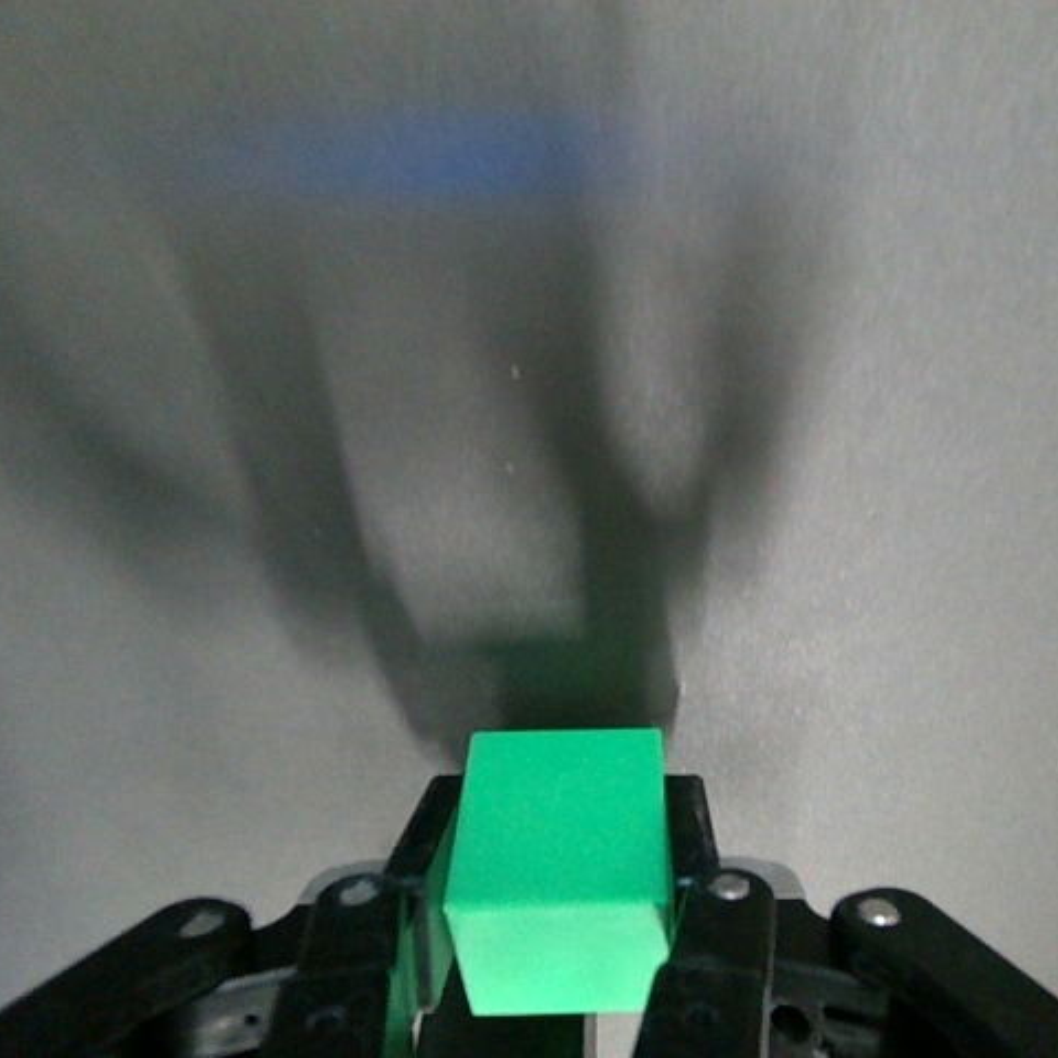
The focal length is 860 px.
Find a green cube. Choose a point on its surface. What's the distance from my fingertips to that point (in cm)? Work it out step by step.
Where the fingertips would meet: pixel (568, 861), depth ≈ 16.4 cm
Green cube: pixel (560, 873), depth ≈ 12.8 cm
Ahead = object depth - fingertip depth = 12.8 - 16.4 = -3.6 cm
Right of the fingertips ≈ 0.1 cm
Down from the fingertips ≈ -1.2 cm
Total distance = √(ahead² + right² + down²) = √((-3.6)² + 0.1² + (-1.2)²) = 3.8 cm
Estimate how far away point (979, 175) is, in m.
0.113
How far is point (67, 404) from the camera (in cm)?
12.7
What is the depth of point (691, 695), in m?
0.162
